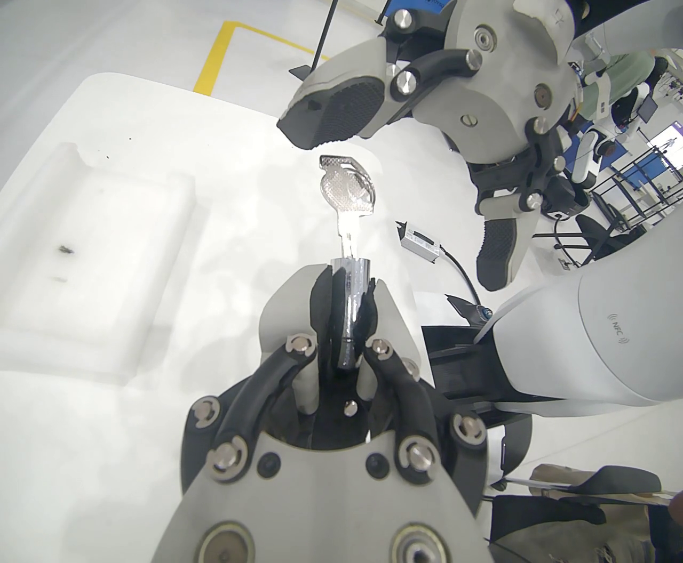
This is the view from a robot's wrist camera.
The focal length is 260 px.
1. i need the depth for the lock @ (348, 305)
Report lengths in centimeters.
Roughly 10.8 centimeters.
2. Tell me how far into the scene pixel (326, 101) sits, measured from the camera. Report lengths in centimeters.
Roughly 9.5 centimeters from the viewpoint.
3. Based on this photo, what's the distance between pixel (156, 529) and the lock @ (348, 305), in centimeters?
Approximately 28.3 centimeters.
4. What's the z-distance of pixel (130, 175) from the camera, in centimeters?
Roughly 33.4 centimeters from the viewpoint.
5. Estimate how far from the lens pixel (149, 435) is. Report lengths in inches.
The depth is 9.4 inches.
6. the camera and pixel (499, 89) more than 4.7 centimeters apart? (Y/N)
Y
